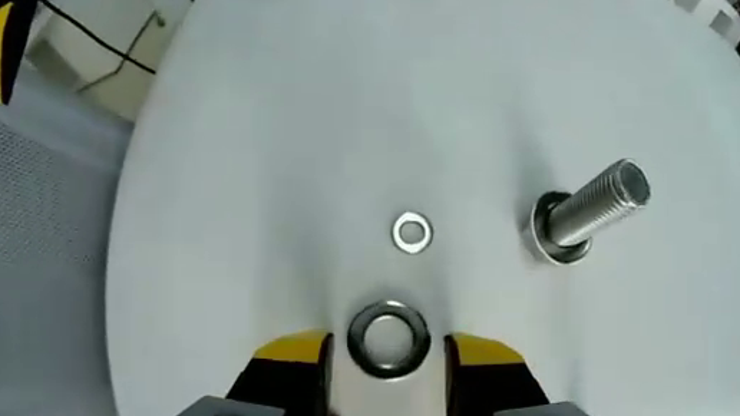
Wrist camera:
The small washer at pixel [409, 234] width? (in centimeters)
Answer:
My estimate is 1.8 cm.
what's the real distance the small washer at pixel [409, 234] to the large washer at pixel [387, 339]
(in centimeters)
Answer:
Around 4.8 cm, point to point.
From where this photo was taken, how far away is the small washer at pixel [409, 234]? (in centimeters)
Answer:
The camera is 13.6 cm from the small washer at pixel [409, 234].
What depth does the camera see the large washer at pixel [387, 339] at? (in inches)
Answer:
It's 4.7 in away.
